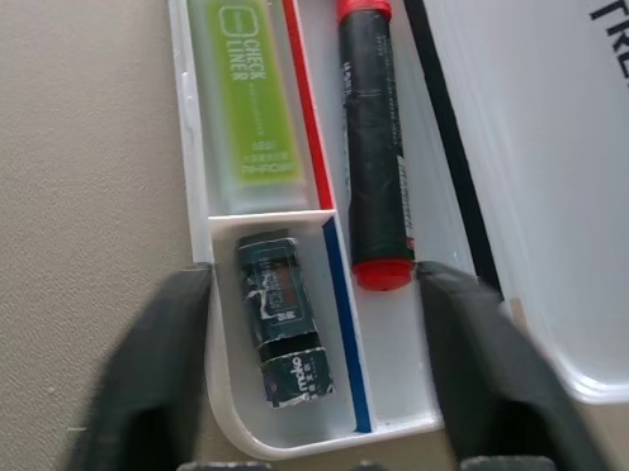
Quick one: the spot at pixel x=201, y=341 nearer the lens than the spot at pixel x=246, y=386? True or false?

True

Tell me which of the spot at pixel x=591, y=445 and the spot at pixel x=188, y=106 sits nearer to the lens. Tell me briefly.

Pretty sure it's the spot at pixel x=591, y=445.

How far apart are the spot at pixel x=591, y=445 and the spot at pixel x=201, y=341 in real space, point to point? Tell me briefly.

approx 73 mm

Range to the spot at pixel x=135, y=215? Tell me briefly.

I'd say 146 mm.

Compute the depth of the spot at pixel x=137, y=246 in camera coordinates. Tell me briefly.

Looks like 143 mm.

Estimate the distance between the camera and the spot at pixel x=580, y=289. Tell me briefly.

Estimated at 136 mm.

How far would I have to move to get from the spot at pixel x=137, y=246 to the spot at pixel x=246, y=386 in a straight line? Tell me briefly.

Around 51 mm, point to point.

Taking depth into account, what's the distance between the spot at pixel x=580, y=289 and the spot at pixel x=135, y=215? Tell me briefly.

Close to 125 mm.

